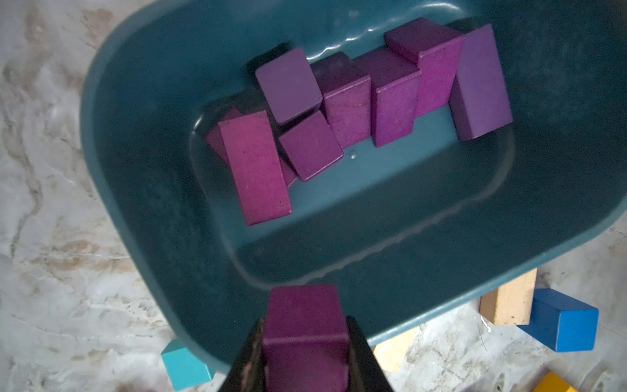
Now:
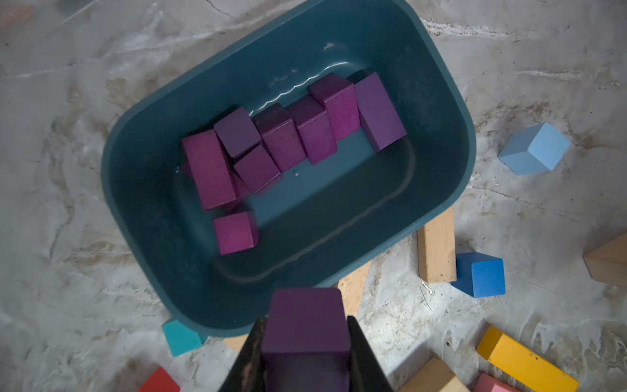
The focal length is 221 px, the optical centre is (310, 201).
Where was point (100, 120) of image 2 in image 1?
[75, 72]
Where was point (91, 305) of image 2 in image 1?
[70, 319]
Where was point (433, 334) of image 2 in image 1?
[484, 376]
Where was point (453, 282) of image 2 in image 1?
[523, 326]
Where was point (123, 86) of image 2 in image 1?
[108, 24]
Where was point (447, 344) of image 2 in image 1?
[497, 388]
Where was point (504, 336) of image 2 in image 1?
[570, 390]
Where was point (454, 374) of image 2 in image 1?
out of view
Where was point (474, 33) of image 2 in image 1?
out of view
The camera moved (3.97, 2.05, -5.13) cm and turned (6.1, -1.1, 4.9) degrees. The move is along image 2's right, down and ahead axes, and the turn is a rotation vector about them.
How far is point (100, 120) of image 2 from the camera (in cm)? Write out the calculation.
Match in image 1: (75, 72)
Lens distortion: small, but non-square pixels can throw off triangulation
Depth ≈ 20.4 cm
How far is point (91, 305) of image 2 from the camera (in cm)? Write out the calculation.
Match in image 1: (70, 319)
Lens distortion: small, but non-square pixels can throw off triangulation
Depth ≈ 20.3 cm
